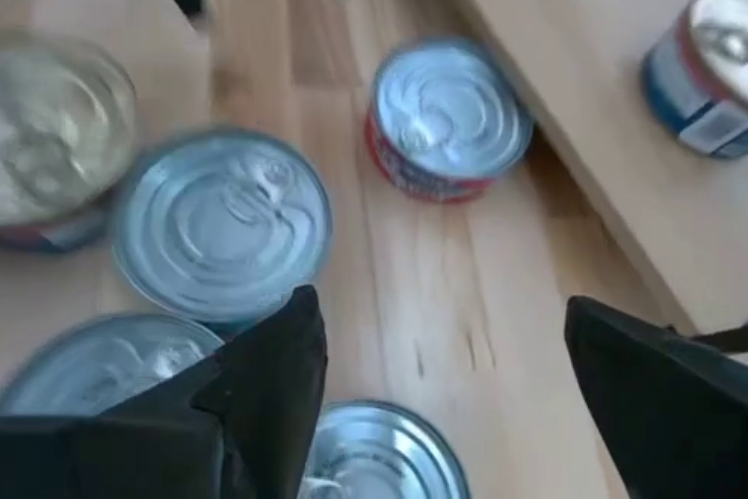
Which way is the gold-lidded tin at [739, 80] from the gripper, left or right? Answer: right
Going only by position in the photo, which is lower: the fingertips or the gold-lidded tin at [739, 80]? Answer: the fingertips
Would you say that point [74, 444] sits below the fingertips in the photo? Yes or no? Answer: yes
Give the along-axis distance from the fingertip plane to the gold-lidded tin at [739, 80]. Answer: 137 mm
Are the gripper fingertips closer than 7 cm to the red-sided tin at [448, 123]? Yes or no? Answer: no
